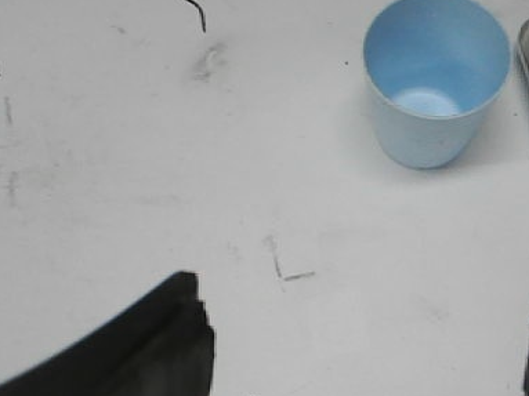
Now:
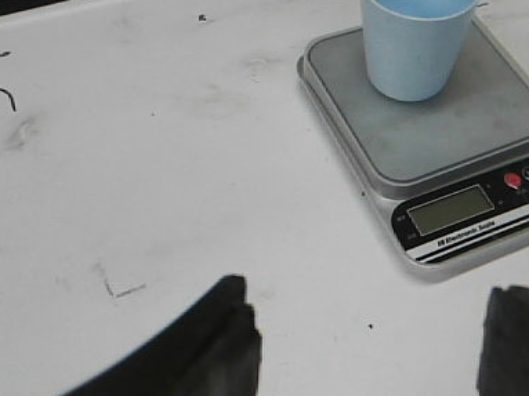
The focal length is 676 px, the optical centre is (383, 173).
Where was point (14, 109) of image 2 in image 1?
[204, 30]
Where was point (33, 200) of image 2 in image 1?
[214, 145]
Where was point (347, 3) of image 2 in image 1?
out of view
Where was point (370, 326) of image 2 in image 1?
out of view
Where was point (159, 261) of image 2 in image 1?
[333, 246]
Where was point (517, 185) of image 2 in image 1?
out of view
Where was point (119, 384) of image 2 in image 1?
on the gripper
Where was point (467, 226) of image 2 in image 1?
out of view
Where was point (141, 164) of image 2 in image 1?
[327, 124]
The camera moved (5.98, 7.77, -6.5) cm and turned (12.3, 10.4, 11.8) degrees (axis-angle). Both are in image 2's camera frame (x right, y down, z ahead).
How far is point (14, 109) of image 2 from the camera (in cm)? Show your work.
Match in image 1: (204, 30)
Lens distortion: small
With the camera's turn undone = (204, 30) rotated by (-12.3, -10.4, -11.8) degrees = (57, 226)
Disparity in y = 226 - 109 = 117 px
Pixels from centre = 226 - 173 = 53 px
Depth = (focal length * move down - pixels from centre * move ahead) / disparity = (676 * 7.77 - 53 * (-6.5)) / 117 = (5252.52 - (-344.5)) / 117 = 5597.02 / 117 = 47.8 cm
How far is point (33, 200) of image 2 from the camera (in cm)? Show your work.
Match in image 1: (214, 145)
Lens distortion: small
With the camera's turn undone = (214, 145) rotated by (-12.3, -10.4, -11.8) degrees = (84, 346)
Disparity in y = 346 - 200 = 146 px
Pixels from centre = 346 - 173 = 173 px
Depth = (focal length * move down - pixels from centre * move ahead) / disparity = (676 * 7.77 - 173 * (-6.5)) / 146 = (5252.52 - (-1124.5)) / 146 = 6377.02 / 146 = 43.7 cm
